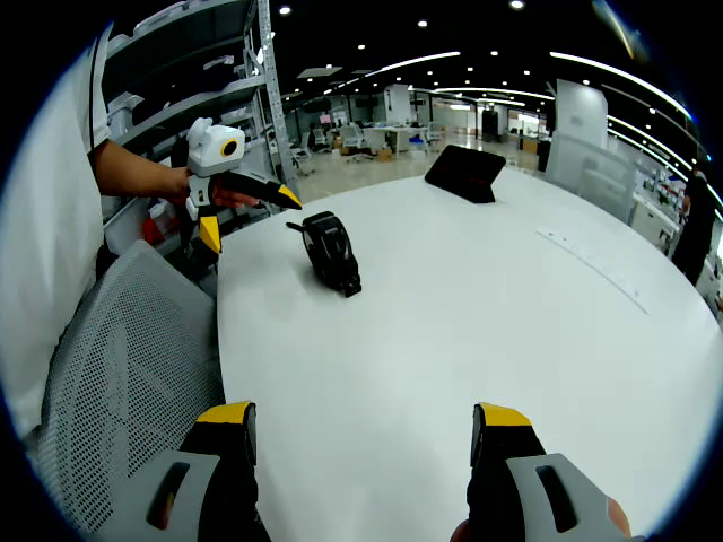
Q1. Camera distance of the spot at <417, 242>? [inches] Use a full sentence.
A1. The depth of the spot at <417, 242> is 14.8 inches.

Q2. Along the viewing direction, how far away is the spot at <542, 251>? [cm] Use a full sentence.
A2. In this image, the depth of the spot at <542, 251> is roughly 33.2 centimetres.

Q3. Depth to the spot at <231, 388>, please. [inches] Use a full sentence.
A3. The camera sees the spot at <231, 388> at a depth of 8.0 inches.

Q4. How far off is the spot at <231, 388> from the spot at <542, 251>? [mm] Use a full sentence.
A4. The segment joining the spot at <542, 251> and the spot at <231, 388> has a length of 497 millimetres.

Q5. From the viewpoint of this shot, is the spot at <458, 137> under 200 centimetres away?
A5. no

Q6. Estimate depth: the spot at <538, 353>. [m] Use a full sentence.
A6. Seen from the camera, the spot at <538, 353> lies at a depth of 0.198 metres.

